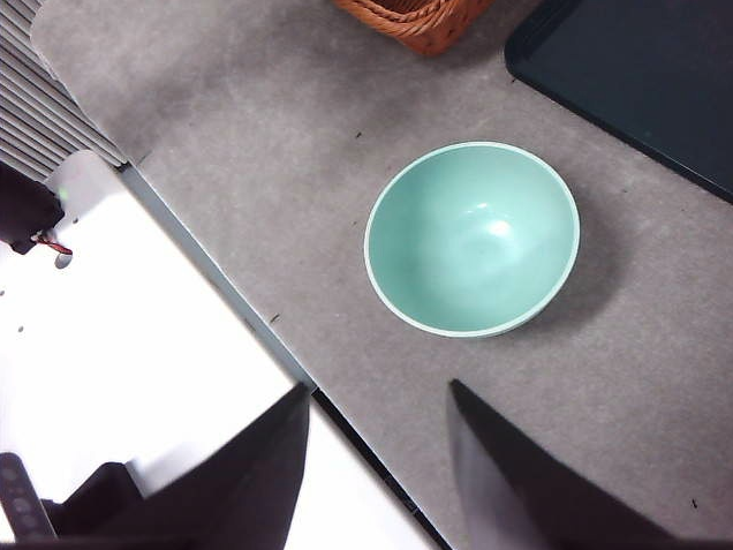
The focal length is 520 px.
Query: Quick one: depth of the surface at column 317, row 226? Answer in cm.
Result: I'd say 39.4 centimetres.
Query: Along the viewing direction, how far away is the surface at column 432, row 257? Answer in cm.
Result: Approximately 34.7 centimetres.
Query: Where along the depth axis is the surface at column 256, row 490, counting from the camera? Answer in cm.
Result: 8.5 centimetres or so.
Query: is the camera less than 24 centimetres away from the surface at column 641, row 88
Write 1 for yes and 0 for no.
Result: 0
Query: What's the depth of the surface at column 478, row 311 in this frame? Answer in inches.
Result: It's about 12.8 inches away.
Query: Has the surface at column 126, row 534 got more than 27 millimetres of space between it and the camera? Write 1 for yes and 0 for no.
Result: 1
